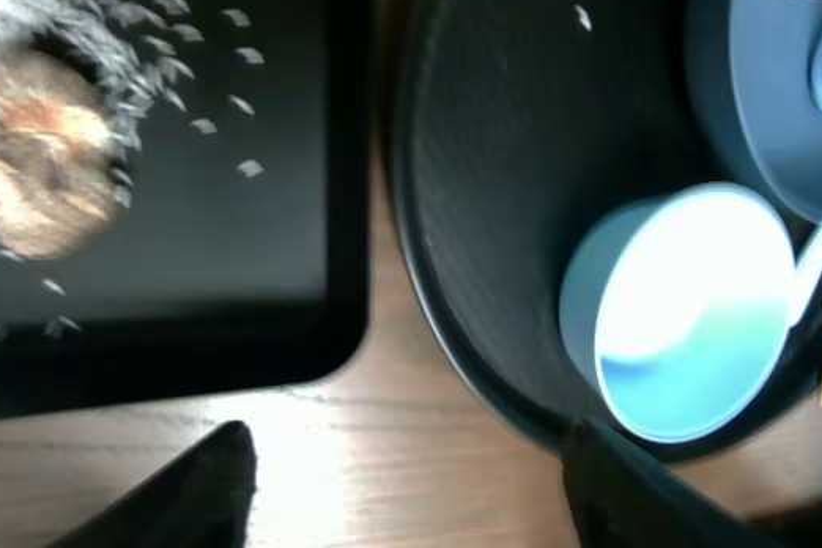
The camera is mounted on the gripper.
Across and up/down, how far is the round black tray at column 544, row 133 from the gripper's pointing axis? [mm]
64 millimetres right and 22 millimetres up
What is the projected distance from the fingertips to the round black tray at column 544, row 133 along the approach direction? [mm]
175 millimetres
